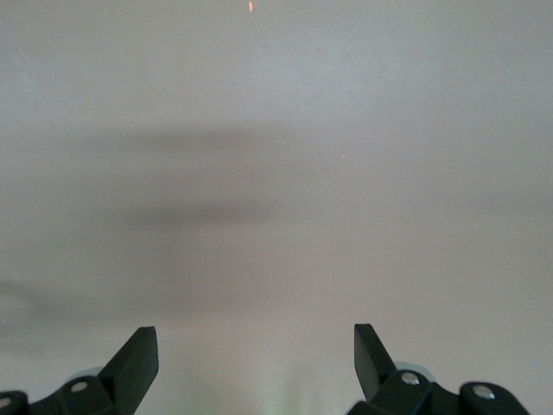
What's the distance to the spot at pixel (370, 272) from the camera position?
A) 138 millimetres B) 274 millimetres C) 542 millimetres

C) 542 millimetres

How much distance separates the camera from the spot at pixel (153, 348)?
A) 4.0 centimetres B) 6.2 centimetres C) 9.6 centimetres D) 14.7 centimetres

D) 14.7 centimetres

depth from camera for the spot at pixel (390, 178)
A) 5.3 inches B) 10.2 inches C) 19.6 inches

C) 19.6 inches

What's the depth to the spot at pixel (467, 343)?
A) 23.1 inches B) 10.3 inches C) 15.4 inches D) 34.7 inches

A) 23.1 inches

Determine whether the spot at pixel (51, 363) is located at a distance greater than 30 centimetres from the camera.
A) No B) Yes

B) Yes

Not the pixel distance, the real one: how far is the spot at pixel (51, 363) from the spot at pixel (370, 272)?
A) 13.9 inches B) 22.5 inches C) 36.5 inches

B) 22.5 inches

